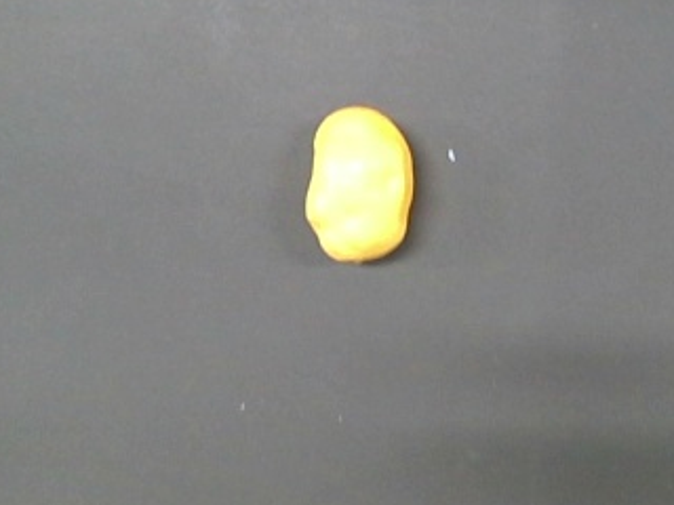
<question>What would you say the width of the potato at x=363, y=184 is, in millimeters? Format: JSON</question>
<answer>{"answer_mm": 65}</answer>
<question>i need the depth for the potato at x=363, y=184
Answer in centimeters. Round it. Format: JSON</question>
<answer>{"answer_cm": 49}</answer>
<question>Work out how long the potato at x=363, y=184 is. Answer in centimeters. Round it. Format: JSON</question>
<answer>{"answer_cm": 9}</answer>
